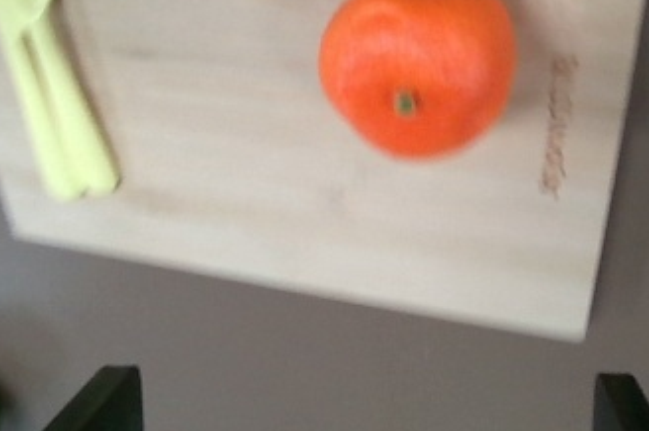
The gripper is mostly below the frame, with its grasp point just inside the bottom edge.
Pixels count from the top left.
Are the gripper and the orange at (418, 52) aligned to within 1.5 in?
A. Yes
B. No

B. No

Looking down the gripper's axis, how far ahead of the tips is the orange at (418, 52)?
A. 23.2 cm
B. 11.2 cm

B. 11.2 cm

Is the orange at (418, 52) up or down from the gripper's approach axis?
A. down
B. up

B. up

